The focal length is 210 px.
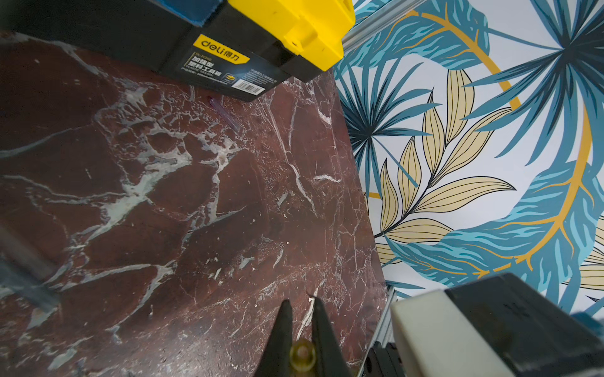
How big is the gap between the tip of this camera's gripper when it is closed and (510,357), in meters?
0.068

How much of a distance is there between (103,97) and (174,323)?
202 mm

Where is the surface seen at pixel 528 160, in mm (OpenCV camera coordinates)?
(505, -57, 470)

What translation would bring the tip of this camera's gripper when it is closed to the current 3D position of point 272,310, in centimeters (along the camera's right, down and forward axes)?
(-3.9, 10.7, 19.4)

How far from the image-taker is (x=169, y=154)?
0.730 feet

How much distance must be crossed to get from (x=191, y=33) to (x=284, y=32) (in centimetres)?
7.8

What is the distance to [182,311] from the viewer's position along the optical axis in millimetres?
204

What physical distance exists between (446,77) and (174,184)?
0.642 m

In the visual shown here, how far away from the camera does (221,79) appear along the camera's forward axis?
24.6 centimetres

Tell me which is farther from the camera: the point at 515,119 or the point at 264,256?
the point at 515,119

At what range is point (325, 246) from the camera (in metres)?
0.422

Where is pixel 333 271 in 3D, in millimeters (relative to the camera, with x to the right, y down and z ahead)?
(66, 160, 431)

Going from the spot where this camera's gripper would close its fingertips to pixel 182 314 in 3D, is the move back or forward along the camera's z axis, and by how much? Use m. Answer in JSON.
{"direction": "forward", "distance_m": 0.108}

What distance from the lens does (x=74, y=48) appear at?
0.583 ft

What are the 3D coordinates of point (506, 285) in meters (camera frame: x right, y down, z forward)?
(0.069, 0.031, 0.071)

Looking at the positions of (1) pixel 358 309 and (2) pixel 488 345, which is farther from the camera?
(1) pixel 358 309

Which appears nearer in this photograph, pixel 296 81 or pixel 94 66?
pixel 94 66

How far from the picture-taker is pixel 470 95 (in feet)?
1.672

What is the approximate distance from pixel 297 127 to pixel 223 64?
0.216 m

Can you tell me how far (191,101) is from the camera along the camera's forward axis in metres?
0.253

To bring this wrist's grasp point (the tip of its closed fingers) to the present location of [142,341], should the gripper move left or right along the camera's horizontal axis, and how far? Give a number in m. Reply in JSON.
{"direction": "left", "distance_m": 0.133}

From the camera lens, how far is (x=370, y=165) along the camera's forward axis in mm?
673

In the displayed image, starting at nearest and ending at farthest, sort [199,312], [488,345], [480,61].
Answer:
[488,345] < [199,312] < [480,61]

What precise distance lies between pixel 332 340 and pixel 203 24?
0.659ft

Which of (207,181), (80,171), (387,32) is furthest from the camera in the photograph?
(387,32)

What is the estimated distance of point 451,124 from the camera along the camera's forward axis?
541mm

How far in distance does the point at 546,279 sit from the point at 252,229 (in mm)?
672
